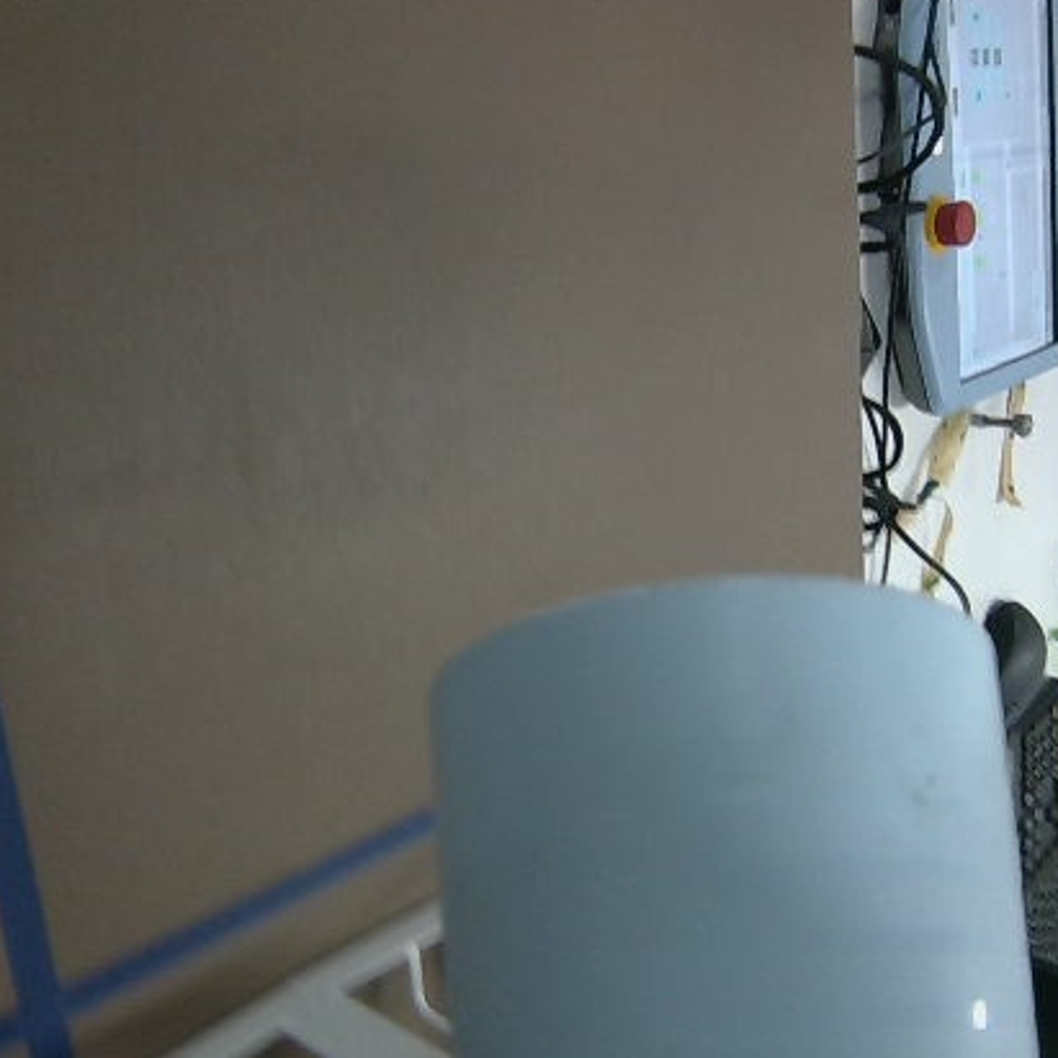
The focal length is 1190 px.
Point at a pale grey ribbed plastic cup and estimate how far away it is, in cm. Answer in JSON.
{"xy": [734, 922], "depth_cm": 10.6}
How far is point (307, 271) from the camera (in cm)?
32.8
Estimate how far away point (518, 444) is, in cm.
39.6
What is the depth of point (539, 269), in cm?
39.4
